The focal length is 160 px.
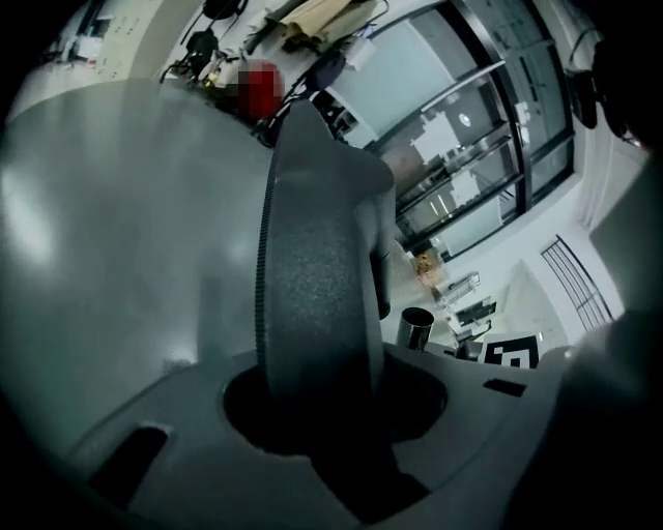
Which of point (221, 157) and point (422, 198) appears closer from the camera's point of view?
point (221, 157)

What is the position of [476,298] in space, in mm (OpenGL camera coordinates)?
(3880, -984, -3272)

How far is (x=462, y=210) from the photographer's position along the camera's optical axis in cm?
203.1

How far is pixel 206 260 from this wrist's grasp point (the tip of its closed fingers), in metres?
0.423

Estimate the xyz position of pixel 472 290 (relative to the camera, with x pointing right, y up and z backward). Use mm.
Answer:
(3272, -655, -2875)

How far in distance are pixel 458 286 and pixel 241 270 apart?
3916mm

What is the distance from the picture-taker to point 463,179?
5.494ft

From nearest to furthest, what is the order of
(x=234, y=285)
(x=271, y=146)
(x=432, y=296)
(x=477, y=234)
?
(x=234, y=285), (x=271, y=146), (x=477, y=234), (x=432, y=296)

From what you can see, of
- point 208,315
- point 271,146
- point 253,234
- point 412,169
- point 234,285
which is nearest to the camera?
point 208,315

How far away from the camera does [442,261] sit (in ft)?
7.703

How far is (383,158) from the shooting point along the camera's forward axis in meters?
1.642

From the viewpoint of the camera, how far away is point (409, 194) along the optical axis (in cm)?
195.4

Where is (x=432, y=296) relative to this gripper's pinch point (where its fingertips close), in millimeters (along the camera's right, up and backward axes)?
(2137, -682, -2854)

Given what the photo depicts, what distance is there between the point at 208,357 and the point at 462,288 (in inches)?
161.58

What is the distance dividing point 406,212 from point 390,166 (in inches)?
29.97

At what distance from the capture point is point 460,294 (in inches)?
118.00

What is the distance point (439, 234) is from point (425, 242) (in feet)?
0.998

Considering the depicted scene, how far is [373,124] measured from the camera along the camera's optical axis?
1.388m

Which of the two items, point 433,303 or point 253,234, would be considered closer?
point 253,234

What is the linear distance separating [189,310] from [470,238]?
12.437 ft

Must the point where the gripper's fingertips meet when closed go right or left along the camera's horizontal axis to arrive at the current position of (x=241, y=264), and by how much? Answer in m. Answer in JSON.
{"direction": "left", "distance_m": 0.276}

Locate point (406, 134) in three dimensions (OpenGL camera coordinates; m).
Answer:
(0.858, 1.482, -1.395)

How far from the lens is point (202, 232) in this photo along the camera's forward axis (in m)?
0.373

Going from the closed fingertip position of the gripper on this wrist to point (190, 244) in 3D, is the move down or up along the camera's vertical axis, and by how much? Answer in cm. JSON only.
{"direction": "up", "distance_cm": 10.0}

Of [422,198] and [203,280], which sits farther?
[422,198]

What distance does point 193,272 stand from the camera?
12.23 inches

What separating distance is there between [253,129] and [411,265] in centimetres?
284.9
